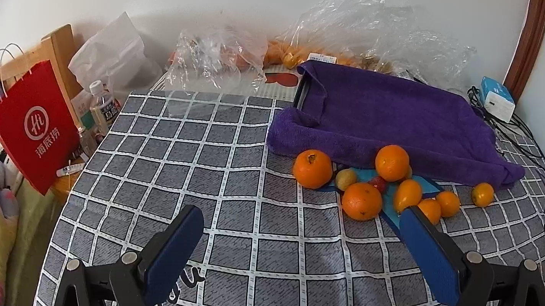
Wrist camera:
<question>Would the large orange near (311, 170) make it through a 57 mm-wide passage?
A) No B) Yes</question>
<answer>B</answer>
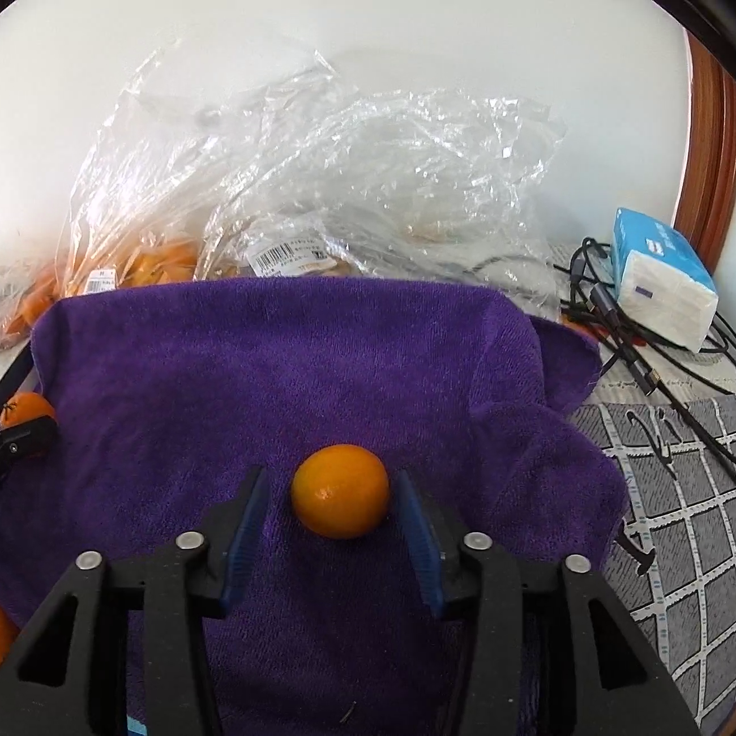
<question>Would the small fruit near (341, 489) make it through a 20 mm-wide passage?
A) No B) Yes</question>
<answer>A</answer>
